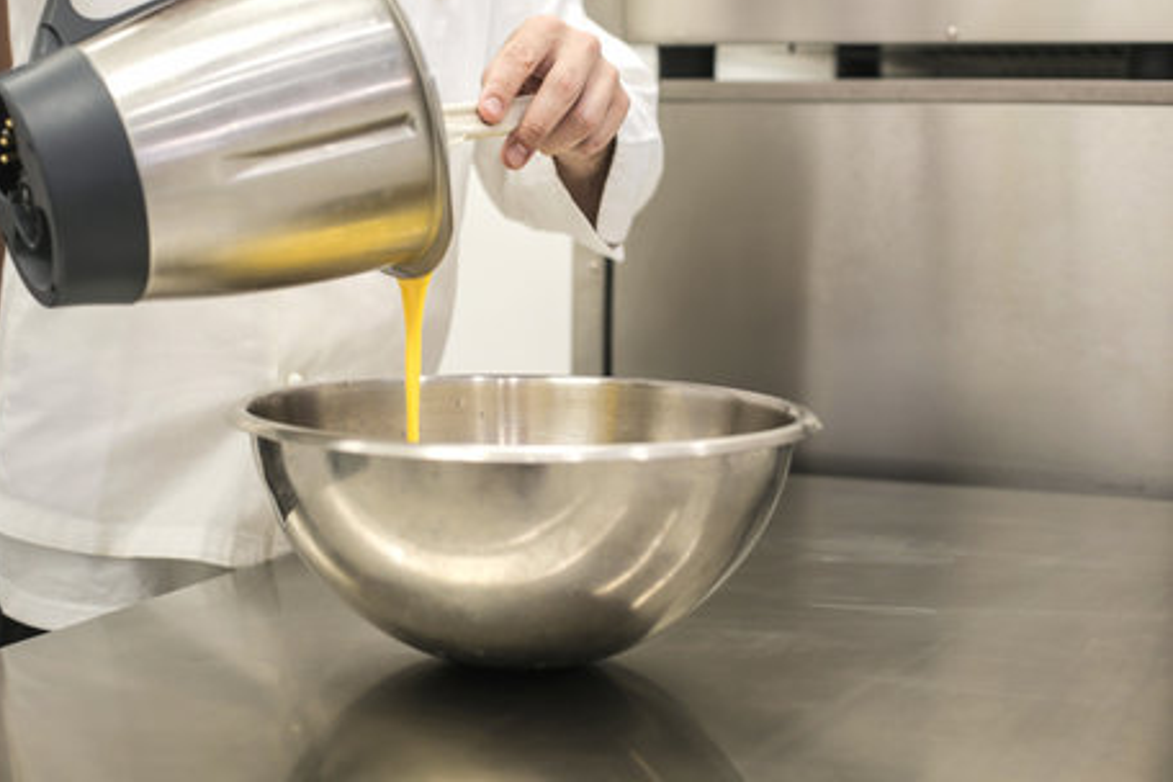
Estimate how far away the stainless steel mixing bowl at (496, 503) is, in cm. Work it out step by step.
Endpoints: (243, 423), (819, 423)
Real size: about 26.6 cm
Size in pixels = 819 - 243 = 576 px
Focal length: about 1430 px
Distance from the camera = focal length * real size / size in pixels = 1430 * 26.6 / 576 = 66.0 cm
